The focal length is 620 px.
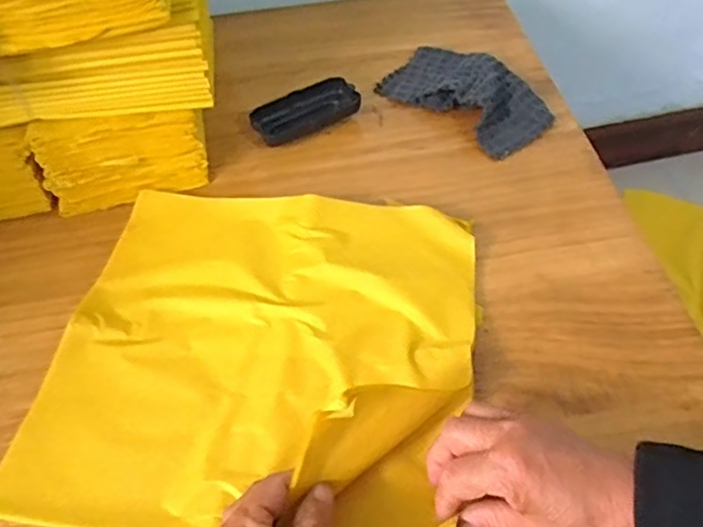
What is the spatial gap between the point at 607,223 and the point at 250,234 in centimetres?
31.2

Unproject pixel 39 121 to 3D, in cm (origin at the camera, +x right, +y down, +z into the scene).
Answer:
(-26.5, -12.1, 52.6)

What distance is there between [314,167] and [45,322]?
0.910ft

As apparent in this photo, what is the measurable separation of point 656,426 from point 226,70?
0.569 m

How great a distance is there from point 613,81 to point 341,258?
2.675 feet

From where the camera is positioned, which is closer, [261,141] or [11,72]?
[11,72]

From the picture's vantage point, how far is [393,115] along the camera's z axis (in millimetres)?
646

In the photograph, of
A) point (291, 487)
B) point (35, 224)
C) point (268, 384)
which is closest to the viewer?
point (291, 487)

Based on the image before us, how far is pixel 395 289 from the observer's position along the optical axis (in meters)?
0.496

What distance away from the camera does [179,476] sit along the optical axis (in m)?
0.422

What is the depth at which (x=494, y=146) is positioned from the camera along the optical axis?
0.604 metres

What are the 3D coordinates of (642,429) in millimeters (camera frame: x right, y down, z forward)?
(201, 114, 428)

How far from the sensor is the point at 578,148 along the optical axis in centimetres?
60.2

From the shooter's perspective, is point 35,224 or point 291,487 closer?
point 291,487

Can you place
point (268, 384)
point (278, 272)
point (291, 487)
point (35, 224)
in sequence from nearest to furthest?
point (291, 487) → point (268, 384) → point (278, 272) → point (35, 224)

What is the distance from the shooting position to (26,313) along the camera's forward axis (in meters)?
0.525

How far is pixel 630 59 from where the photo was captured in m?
1.065

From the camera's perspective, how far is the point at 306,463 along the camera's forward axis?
0.370 meters

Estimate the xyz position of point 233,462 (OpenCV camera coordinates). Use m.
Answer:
(-0.079, 0.134, 0.422)

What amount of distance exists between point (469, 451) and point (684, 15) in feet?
3.079

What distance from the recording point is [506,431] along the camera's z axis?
1.191 ft

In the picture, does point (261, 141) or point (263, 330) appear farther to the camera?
point (261, 141)
